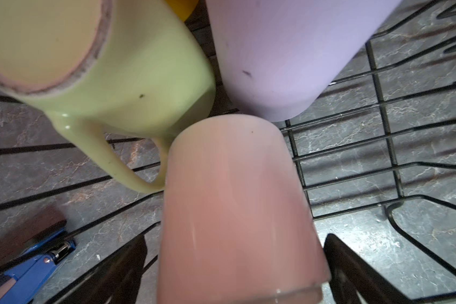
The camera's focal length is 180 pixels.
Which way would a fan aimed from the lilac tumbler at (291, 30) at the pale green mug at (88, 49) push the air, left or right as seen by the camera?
Left.
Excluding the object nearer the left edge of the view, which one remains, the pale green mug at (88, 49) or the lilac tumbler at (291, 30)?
The lilac tumbler.
